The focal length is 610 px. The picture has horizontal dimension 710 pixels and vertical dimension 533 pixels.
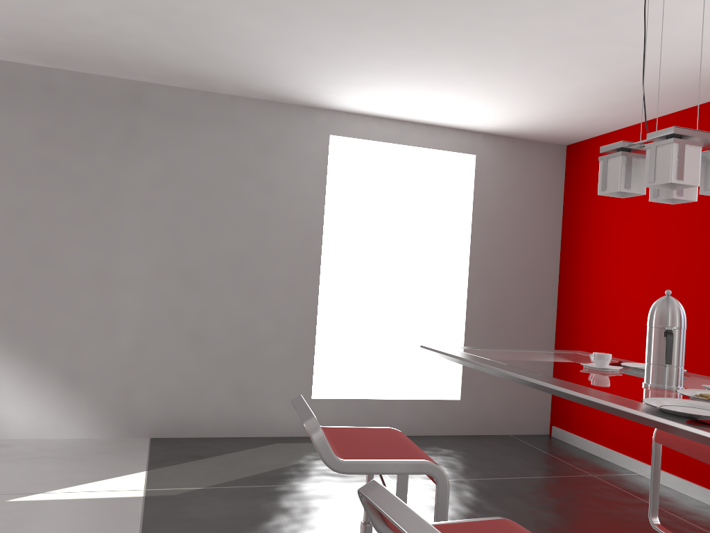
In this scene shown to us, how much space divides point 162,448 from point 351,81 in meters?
2.84

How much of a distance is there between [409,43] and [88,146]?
243cm

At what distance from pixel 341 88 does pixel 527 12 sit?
1.66 meters

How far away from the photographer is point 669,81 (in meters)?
3.77

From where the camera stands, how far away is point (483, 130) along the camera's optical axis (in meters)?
5.24

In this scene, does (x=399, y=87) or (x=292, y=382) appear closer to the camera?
(x=399, y=87)

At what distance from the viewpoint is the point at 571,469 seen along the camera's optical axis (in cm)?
444

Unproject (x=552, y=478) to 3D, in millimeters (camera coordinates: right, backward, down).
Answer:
(1344, -4188, 1443)

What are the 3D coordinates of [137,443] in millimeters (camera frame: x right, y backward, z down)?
(-1541, -4358, 1251)

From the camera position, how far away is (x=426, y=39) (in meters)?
3.39

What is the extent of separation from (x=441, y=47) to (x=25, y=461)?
352cm

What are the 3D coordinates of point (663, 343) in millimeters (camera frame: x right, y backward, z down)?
(888, -1771, 221)

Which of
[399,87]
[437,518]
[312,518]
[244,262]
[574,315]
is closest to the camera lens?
[437,518]

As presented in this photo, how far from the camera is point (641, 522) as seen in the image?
3.48 m

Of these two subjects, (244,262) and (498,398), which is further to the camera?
(498,398)

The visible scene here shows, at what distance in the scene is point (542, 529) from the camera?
3.27m

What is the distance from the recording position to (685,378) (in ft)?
6.73

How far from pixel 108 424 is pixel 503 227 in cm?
353

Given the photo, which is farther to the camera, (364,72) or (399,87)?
(399,87)

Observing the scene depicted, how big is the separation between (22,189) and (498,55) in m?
3.29

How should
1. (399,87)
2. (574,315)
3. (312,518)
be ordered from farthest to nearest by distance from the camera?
(574,315) → (399,87) → (312,518)

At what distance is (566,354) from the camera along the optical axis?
2.58 m

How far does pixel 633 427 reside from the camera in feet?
14.9
